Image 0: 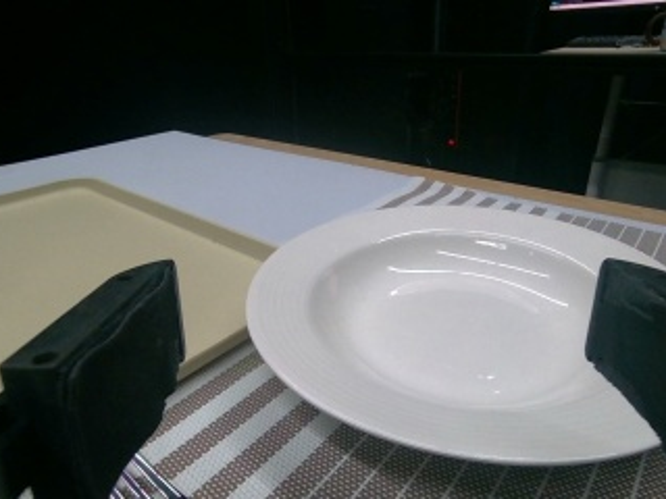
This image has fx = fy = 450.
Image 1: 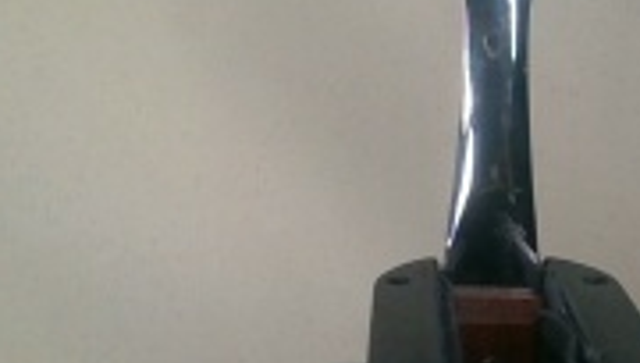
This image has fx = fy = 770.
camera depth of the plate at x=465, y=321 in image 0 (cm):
24.6
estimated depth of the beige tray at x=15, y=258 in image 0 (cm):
34.2
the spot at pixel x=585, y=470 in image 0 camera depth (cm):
16.6
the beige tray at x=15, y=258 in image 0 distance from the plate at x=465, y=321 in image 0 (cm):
32.7
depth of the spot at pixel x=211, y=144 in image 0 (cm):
67.5
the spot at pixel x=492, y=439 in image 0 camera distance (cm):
14.4
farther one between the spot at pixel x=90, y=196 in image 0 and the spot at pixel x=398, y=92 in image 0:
spot at pixel x=398, y=92 in image 0
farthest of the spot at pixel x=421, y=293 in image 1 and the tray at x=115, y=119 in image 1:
tray at x=115, y=119 in image 1
